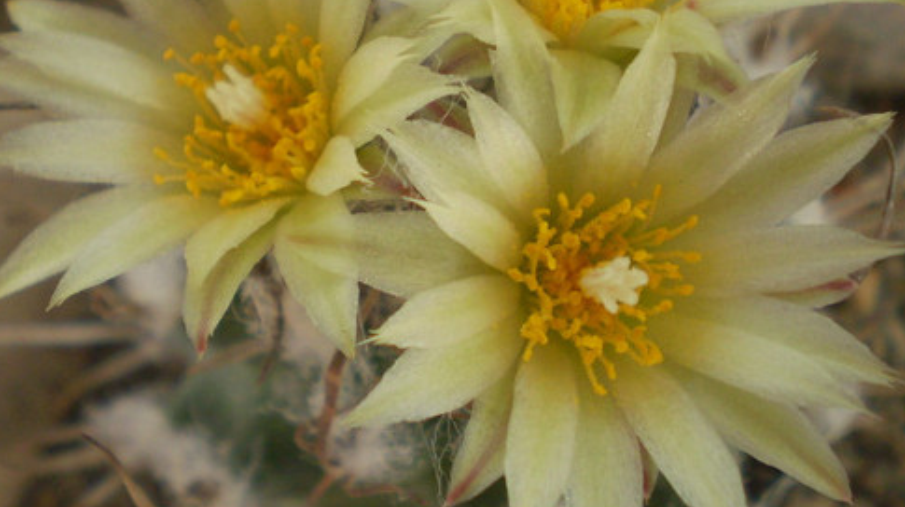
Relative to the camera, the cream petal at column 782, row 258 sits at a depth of 3.3 inches.
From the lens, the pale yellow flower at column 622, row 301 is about 3.4 inches away.
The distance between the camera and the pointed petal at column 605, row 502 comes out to 3.3 inches.
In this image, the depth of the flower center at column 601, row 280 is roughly 3.4 inches.
